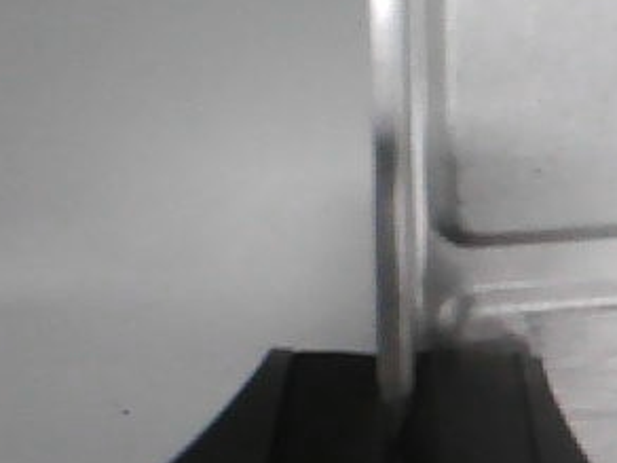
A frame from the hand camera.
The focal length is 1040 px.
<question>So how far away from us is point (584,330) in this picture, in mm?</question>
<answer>137</answer>
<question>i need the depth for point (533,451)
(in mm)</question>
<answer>94</answer>
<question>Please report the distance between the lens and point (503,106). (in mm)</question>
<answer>128</answer>
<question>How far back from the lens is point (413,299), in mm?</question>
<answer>120</answer>
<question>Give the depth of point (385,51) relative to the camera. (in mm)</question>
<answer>116</answer>
